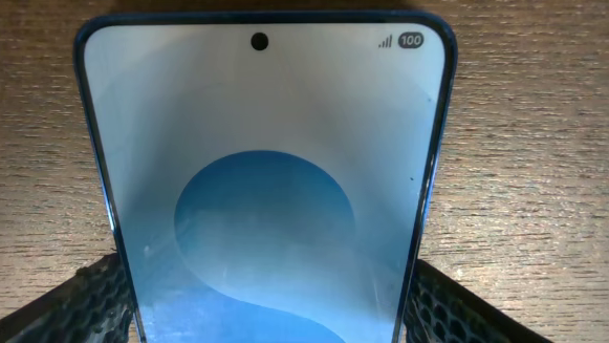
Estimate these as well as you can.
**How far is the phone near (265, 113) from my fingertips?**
4.9 cm

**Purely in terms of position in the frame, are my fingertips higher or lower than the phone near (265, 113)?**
lower

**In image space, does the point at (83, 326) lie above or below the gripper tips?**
below

